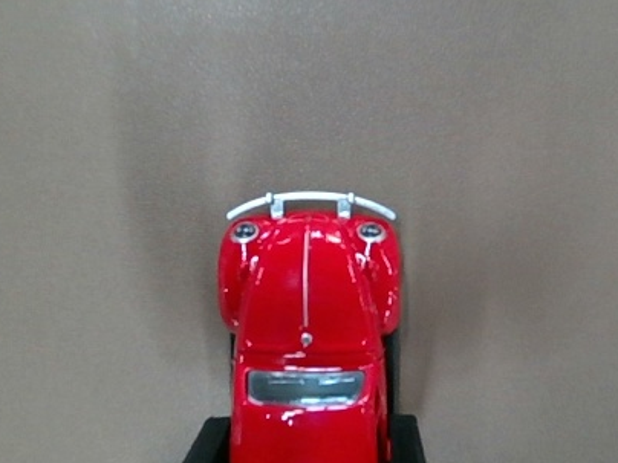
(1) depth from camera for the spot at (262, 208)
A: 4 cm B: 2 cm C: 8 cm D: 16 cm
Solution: D
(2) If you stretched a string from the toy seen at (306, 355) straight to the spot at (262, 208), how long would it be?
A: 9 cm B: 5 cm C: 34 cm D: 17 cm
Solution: B
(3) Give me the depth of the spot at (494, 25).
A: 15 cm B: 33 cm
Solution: A
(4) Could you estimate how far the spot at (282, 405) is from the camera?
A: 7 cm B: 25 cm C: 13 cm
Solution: C
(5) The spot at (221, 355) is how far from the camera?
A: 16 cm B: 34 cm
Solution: A
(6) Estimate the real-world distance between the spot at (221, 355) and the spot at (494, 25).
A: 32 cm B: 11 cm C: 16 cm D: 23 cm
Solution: B
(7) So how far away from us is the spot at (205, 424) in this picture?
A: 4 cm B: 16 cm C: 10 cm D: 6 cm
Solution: B
